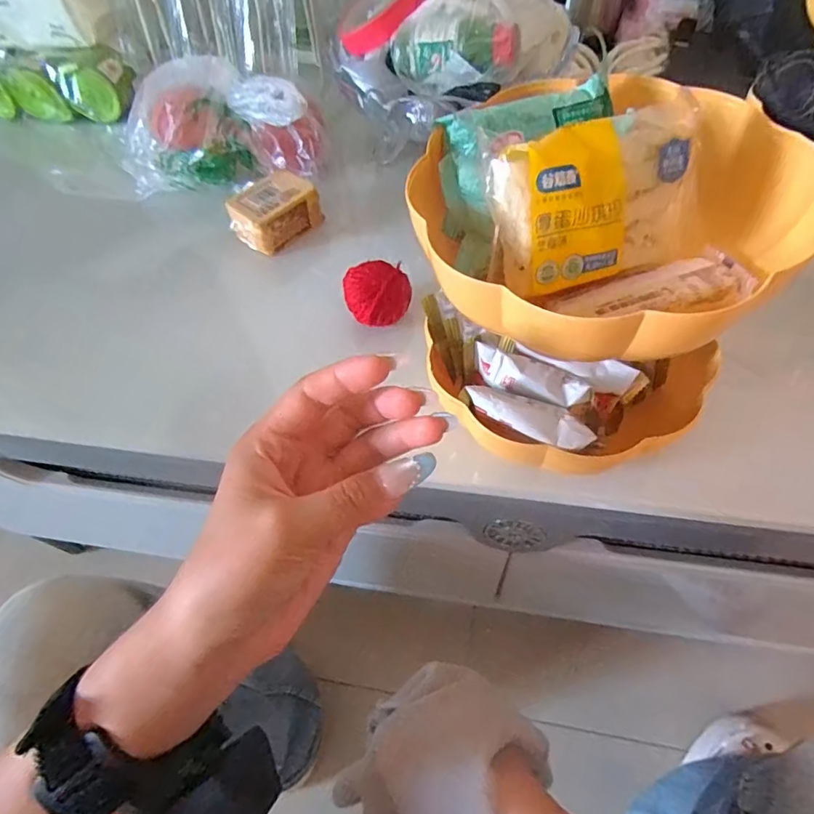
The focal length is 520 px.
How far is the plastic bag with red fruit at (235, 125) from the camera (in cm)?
50.2
